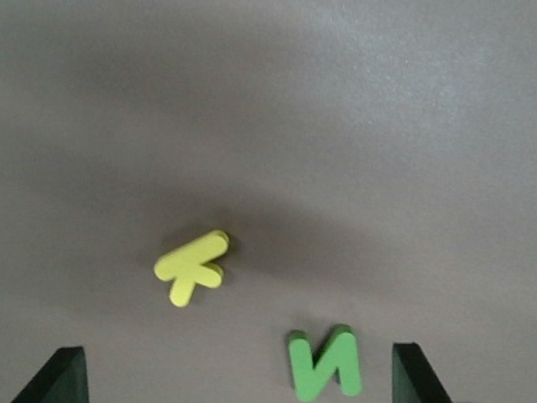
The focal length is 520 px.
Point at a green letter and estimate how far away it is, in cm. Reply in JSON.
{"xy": [339, 355], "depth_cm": 22.6}
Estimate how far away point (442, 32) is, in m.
0.206
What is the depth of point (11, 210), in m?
0.219
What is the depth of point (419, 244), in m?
0.224
